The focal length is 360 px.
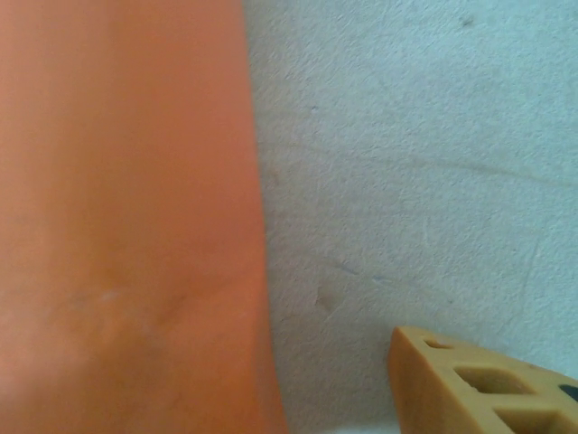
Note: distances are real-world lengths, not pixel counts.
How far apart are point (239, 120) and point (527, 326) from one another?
94mm

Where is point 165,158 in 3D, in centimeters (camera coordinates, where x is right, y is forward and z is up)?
(-3.9, 11.6, 1.8)

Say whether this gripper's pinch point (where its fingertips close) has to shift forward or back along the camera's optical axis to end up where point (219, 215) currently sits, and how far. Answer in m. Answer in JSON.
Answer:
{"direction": "forward", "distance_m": 0.018}

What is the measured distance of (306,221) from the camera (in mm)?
97

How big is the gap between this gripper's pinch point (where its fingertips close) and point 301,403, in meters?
0.021

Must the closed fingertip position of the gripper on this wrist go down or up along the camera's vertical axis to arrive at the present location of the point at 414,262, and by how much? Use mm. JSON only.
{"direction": "up", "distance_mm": 22}

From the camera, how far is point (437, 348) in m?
0.079

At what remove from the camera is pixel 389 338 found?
0.094 metres

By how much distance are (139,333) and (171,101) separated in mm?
77

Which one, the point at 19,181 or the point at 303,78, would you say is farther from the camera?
the point at 19,181

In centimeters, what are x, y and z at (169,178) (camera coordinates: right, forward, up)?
(-3.8, 11.6, 1.2)

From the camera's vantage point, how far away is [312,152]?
0.096 m

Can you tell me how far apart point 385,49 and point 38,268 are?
5.30 inches

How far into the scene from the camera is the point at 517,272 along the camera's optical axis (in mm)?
87

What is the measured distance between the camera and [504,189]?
3.41 inches

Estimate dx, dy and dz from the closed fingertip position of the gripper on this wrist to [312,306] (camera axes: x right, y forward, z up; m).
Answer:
(0.006, 0.005, 0.008)

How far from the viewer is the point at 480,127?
87mm

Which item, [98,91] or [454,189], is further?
[98,91]

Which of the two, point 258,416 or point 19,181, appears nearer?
point 258,416

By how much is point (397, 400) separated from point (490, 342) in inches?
1.09

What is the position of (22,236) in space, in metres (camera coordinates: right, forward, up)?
(-0.094, 0.126, -0.008)

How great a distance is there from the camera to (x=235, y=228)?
4.35 inches

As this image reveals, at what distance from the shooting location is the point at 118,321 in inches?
4.77

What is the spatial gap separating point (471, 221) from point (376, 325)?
0.036 m

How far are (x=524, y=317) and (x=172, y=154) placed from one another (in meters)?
0.110
